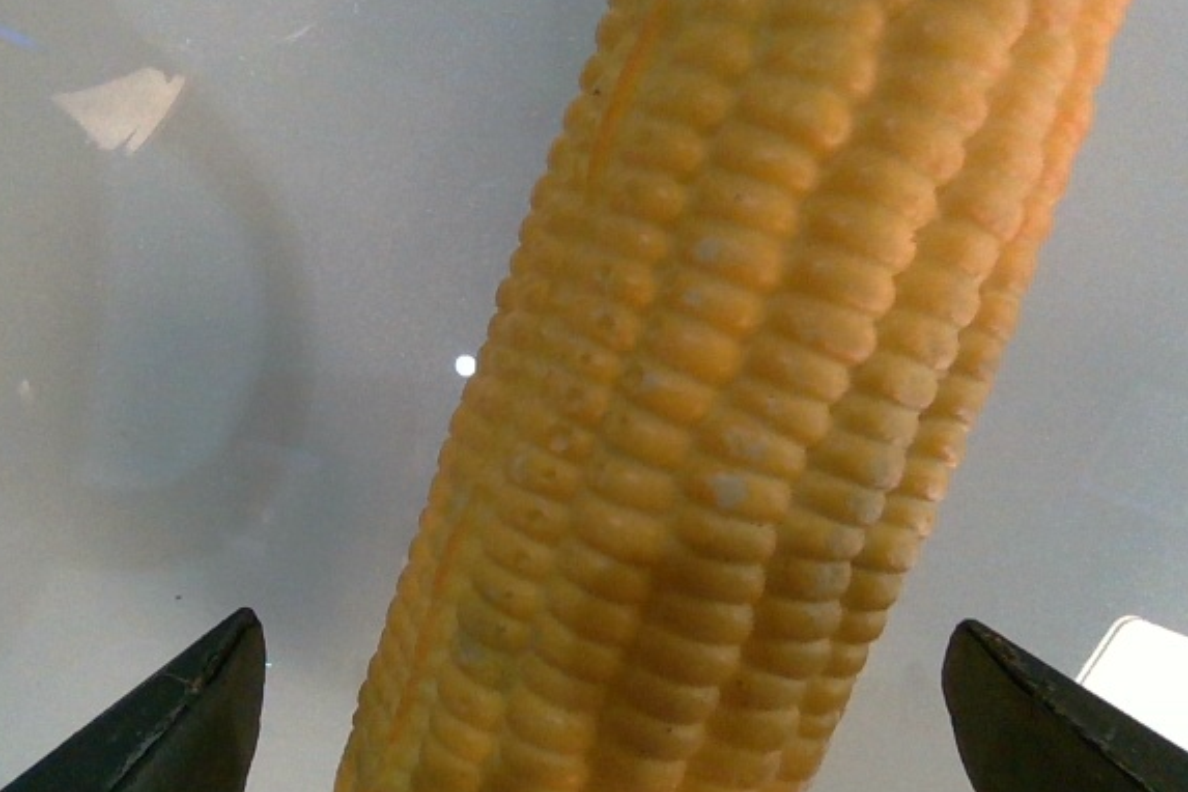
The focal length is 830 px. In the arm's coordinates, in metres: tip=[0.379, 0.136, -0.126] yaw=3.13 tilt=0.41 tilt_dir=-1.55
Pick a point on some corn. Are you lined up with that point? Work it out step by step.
Corn: pixel (701, 473)
Spot straight below the gripper: (600, 644)
Error right in the picture: about 0.006 m
Error up in the picture: about 0.026 m
Picture right, in the arm's axes = (cos(yaw), sin(yaw)) = (cos(3.13), sin(3.13)) = (-1.000, 0.012)
Picture up, in the arm's axes = (-sin(yaw), cos(yaw)) = (-0.012, -1.000)
Move = error right * picture right + error up * picture up = 0.006 * (-1.000, 0.012) + 0.026 * (-0.012, -1.000) = (-0.006, -0.026) m
Goal = tip + move = (0.379, 0.136) + (-0.006, -0.026) = (0.373, 0.110) m
Length of the move = sqrt((-0.006)^2 + (-0.026)^2) = 0.027 m
Lined up (within 0.02 m)? 0.027 >= 0.02, so no
